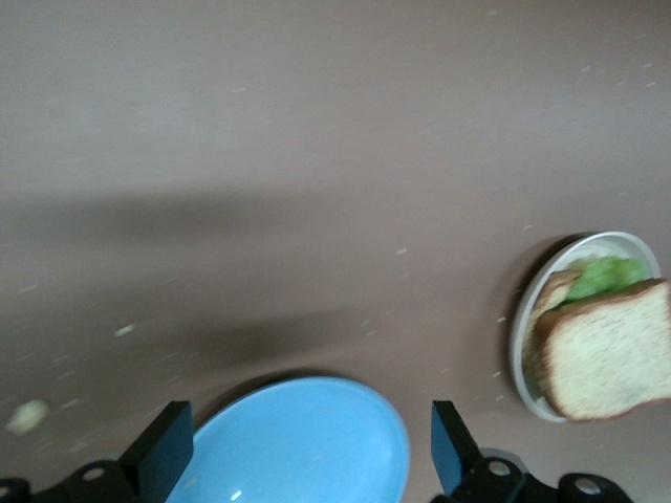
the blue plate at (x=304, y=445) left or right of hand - left
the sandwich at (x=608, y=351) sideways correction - 25.2 cm right
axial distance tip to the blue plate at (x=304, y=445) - 15.4 cm
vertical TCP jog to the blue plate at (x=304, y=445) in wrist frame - 10.5 cm down
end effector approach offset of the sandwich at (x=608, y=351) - 19.5 cm
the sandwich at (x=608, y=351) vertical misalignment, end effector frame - 4.1 cm down
